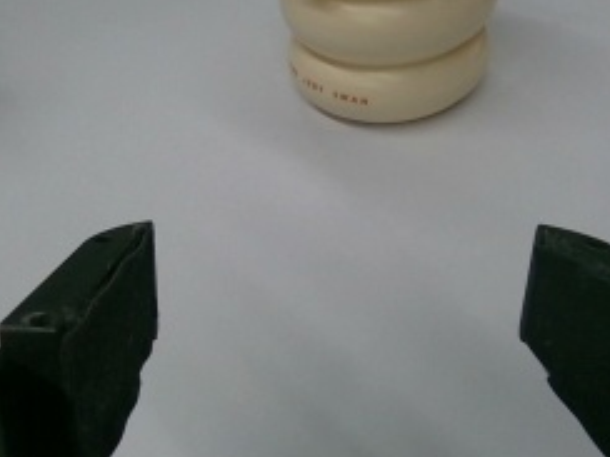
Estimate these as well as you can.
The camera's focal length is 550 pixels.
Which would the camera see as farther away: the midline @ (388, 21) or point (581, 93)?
point (581, 93)

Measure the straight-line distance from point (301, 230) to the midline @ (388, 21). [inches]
3.7

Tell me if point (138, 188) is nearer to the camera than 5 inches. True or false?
False.

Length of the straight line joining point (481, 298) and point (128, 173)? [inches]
6.9

